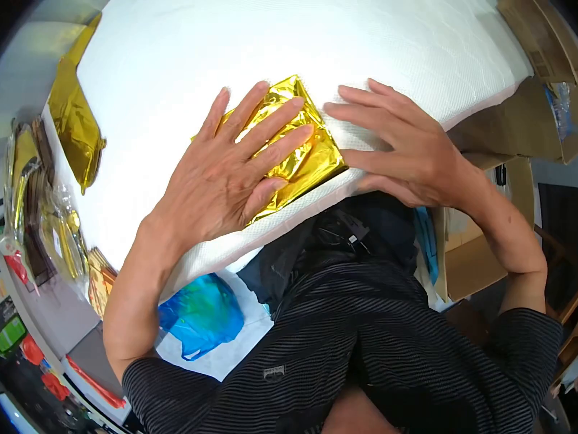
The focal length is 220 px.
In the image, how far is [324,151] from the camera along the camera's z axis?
20.7cm

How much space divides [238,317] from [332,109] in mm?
1093

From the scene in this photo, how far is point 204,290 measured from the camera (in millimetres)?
970

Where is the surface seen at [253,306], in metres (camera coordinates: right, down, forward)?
(-0.192, 0.470, 1.107)

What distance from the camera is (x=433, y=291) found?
531 millimetres

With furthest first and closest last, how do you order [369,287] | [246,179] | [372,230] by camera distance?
1. [372,230]
2. [369,287]
3. [246,179]

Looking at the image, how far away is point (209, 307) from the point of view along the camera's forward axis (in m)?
0.958

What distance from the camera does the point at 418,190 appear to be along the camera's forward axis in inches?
7.30

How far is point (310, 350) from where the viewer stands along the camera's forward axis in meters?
0.227

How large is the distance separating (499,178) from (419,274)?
1.782 feet

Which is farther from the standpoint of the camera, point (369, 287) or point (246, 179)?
point (369, 287)

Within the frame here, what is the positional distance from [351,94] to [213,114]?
0.461ft

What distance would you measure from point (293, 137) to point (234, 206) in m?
0.088

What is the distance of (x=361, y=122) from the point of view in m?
0.180

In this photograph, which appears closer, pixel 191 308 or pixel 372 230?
pixel 372 230

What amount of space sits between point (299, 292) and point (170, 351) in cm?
148.9

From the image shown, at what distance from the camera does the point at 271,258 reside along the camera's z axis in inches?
17.54

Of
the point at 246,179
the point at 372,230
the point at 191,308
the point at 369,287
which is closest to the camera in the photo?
the point at 246,179

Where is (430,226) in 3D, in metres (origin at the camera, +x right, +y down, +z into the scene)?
(0.392, 0.022, 0.529)

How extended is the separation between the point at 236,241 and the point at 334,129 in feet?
0.555

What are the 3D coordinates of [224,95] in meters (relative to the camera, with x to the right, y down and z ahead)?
(-0.069, -0.131, 0.207)

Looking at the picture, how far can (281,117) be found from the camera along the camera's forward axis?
0.201 meters

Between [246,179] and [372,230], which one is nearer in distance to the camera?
[246,179]
